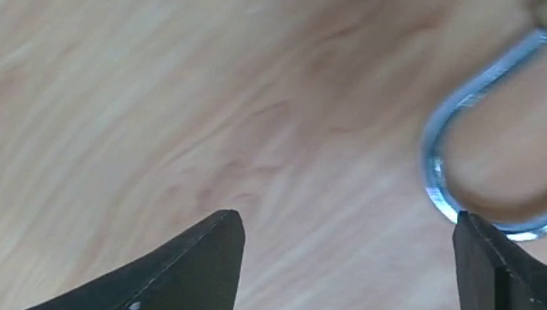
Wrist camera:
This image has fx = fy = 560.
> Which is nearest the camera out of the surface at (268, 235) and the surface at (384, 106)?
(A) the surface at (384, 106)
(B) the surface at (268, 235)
A
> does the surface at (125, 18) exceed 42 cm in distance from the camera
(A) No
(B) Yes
A
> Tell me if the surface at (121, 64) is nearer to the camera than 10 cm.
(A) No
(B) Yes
A
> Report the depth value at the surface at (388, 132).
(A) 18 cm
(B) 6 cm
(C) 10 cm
A
